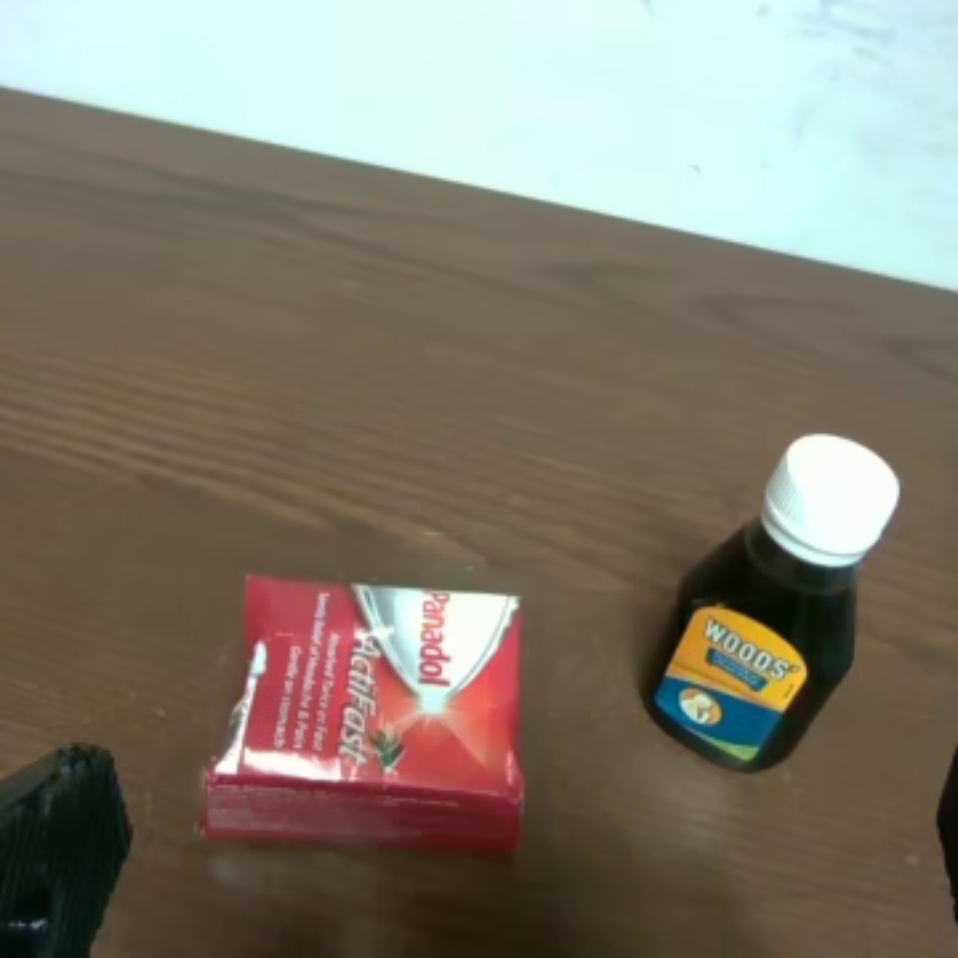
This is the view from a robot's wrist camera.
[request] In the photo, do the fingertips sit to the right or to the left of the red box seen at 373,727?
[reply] right
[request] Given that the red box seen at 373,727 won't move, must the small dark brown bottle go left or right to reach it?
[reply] left
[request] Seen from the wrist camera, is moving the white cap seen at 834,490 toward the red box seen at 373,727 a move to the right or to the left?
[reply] left
